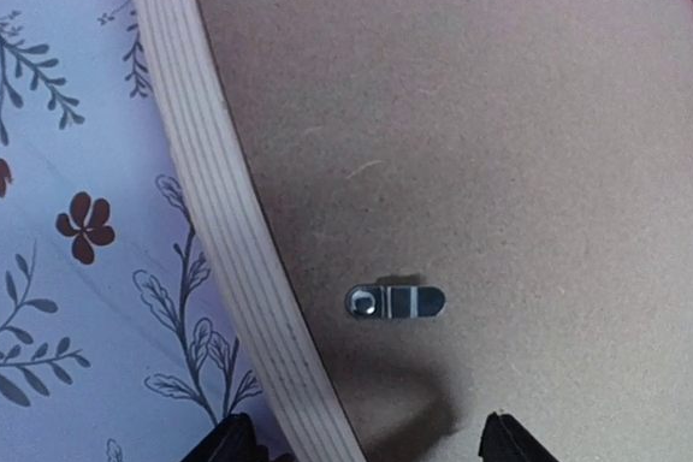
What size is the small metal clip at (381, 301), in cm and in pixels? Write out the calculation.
Physical size: about 2.5 cm
Edge pixels: (345, 301), (444, 301)
Size in the image = 444 - 345 = 99 px
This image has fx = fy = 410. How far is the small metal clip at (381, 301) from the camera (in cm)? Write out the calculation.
Distance from the camera = focal length * physical size / size in the image = 410 * 2.5 / 99 = 10.4 cm
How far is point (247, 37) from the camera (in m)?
0.097
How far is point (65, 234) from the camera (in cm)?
8.4
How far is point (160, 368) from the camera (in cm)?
9.1
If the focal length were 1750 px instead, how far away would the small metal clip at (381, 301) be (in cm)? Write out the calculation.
Distance from the camera = focal length * physical size / size in the image = 1750 * 2.5 / 99 = 44.2 cm
